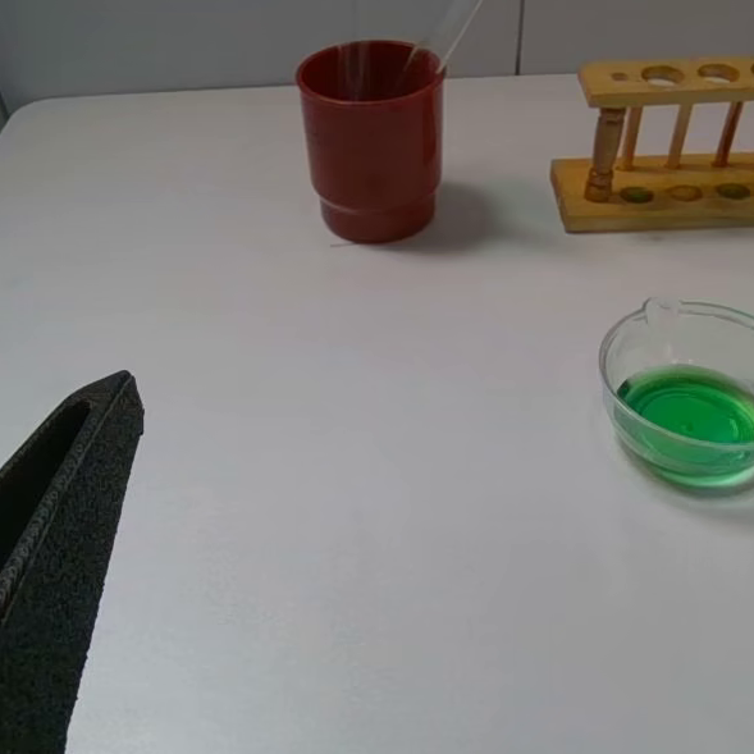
* **physical length of the dark red cup located at [377, 124] (centimetres):** 12
* **real distance the wooden rack located at [626, 191] to the dark red cup located at [377, 124] (centimetres):** 17
* **width (the dark red cup located at [377, 124]) (centimetres):** 7
